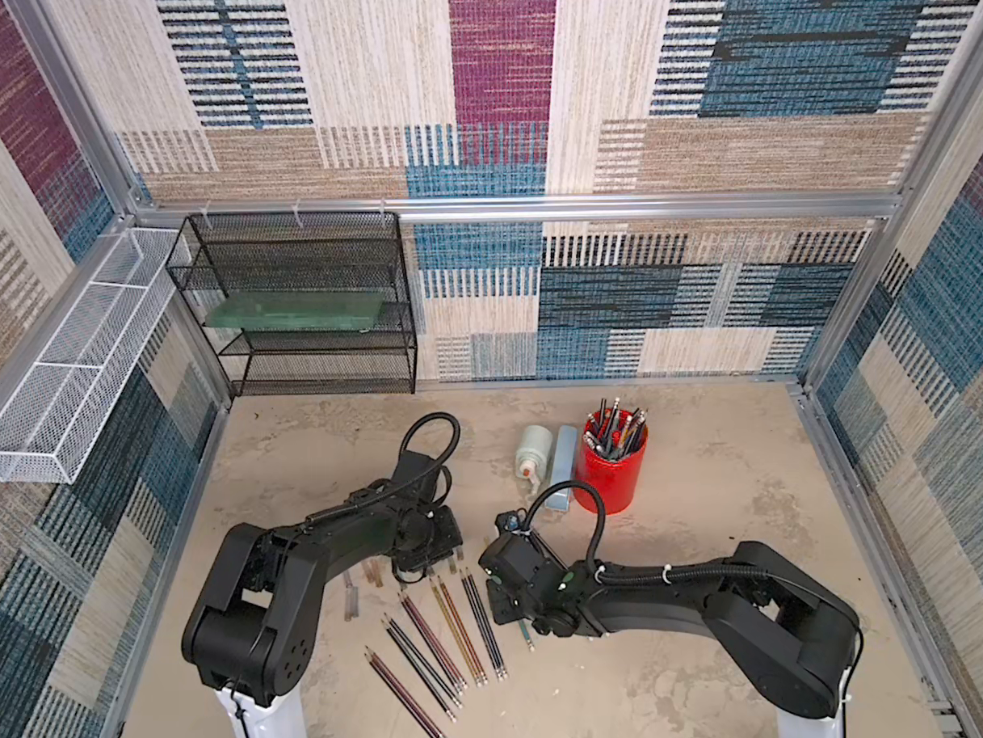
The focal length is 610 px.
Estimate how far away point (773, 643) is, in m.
0.500
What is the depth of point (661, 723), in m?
0.831
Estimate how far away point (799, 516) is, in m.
1.035
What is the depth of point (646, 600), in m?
0.593
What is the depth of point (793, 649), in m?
0.498
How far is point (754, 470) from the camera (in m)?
1.094
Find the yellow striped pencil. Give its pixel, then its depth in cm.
(435, 588), 95.3 cm
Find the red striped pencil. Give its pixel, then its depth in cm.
(386, 669), 87.2 cm
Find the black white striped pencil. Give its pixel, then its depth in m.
(395, 638), 0.903 m
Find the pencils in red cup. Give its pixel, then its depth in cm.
(612, 432), 97.2 cm
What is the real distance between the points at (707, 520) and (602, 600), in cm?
45.6
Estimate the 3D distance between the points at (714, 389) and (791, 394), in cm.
15.8
